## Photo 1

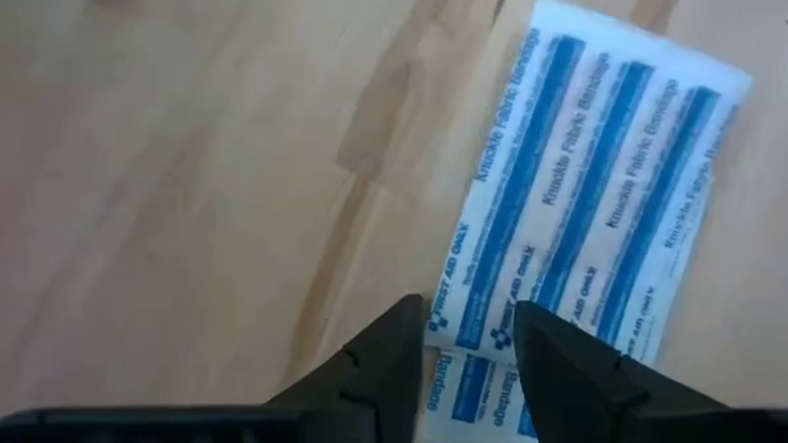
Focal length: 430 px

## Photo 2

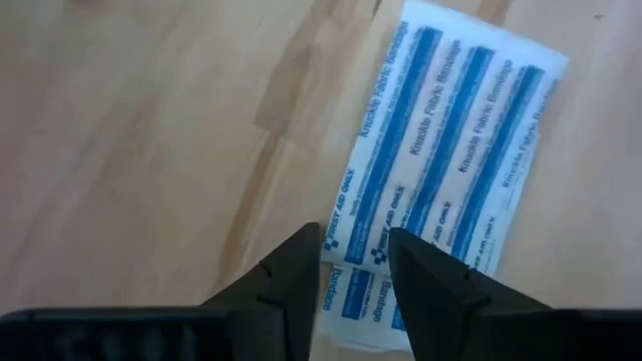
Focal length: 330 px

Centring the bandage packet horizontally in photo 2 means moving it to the left.
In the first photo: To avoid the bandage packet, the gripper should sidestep left.
